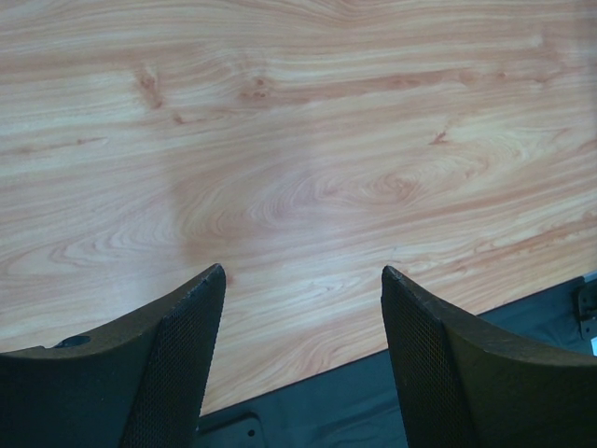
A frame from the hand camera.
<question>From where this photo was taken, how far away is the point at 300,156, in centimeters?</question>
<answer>33.7</answer>
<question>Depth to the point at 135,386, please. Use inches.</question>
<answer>2.8</answer>
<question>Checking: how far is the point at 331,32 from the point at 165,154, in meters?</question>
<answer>0.190</answer>
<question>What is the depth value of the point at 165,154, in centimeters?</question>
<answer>30.0</answer>
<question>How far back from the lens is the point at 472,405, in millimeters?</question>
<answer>68</answer>
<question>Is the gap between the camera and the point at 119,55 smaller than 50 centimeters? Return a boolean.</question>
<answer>True</answer>
